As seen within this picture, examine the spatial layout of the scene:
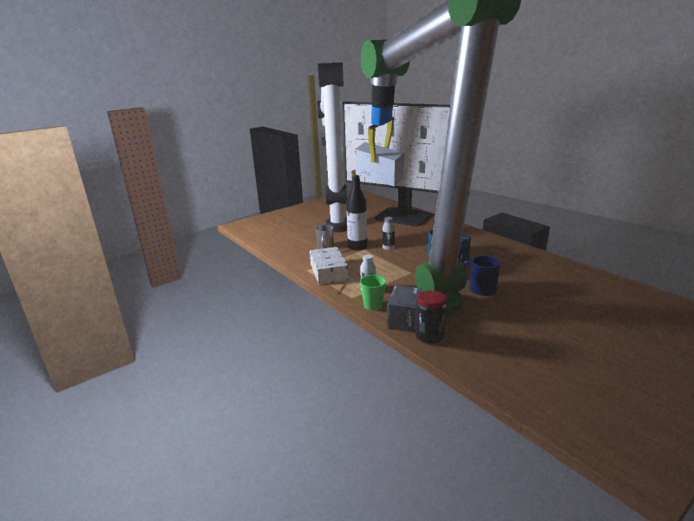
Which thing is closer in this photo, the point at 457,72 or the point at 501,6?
the point at 501,6

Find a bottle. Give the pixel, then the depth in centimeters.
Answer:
(356, 215), 171.9 centimeters

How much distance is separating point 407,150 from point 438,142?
14.0 centimetres

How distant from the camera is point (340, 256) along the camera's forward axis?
159.9cm

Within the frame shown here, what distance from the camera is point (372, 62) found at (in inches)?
52.48

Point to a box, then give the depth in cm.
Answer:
[402, 308], 125.4 cm

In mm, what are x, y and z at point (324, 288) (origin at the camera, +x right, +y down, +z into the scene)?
(-73, 93, 1519)

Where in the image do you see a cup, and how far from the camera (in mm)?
(373, 293), 1351 mm

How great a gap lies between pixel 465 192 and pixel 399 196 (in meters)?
0.89

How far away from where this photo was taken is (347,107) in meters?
2.00

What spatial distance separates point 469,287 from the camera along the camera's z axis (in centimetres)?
147.8

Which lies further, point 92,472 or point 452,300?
point 92,472

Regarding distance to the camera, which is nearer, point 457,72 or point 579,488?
point 457,72

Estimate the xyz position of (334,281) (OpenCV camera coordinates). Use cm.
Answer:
(-4.2, 7.1, 155.1)

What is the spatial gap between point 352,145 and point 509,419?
4.611 feet

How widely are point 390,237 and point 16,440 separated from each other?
6.389 feet

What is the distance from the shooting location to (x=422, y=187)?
1.98 m

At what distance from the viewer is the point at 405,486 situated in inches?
72.07

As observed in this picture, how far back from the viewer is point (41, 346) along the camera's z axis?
7.488ft

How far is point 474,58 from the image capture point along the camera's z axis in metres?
1.00
